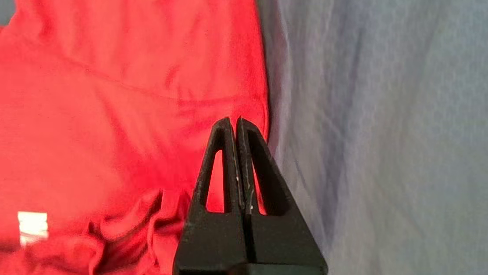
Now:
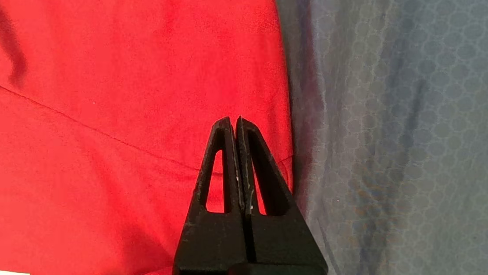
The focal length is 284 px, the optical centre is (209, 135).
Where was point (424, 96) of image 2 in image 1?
[364, 39]
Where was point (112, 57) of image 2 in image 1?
[123, 17]
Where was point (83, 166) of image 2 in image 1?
[96, 111]
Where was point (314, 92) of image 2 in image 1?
[281, 38]
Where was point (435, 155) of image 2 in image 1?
[375, 83]
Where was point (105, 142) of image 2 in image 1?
[115, 88]
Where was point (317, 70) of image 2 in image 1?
[283, 22]
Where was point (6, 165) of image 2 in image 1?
[30, 113]
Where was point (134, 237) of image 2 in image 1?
[138, 170]
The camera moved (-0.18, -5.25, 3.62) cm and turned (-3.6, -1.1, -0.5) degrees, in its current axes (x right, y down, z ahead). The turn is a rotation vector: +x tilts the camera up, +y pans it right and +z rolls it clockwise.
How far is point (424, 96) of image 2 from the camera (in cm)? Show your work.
Match in image 1: (364, 39)
Lens distortion: small
With the camera's turn undone = (364, 39) rotated by (3.6, 1.1, 0.5) degrees = (376, 19)
Shift in y = 19 − 96 = -77 px
Pixels from centre = 19 − 135 = -116 px
Depth = (focal length × move down − pixels from centre × move ahead) / shift = (284 × (-5.25) − (-116) × 3.62) / (-77) = (-1491 − (-419.92)) / (-77) = -1071.08 / (-77) = 13.9 cm
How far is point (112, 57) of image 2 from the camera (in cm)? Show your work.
Match in image 1: (123, 17)
Lens distortion: small
With the camera's turn undone = (123, 17) rotated by (3.6, 1.1, 0.5) degrees = (128, -5)
Shift in y = -5 − 57 = -62 px
Pixels from centre = -5 − 135 = -140 px
Depth = (focal length × move down − pixels from centre × move ahead) / shift = (284 × (-5.25) − (-140) × 3.62) / (-62) = (-1491 − (-506.8)) / (-62) = -984.2 / (-62) = 15.9 cm
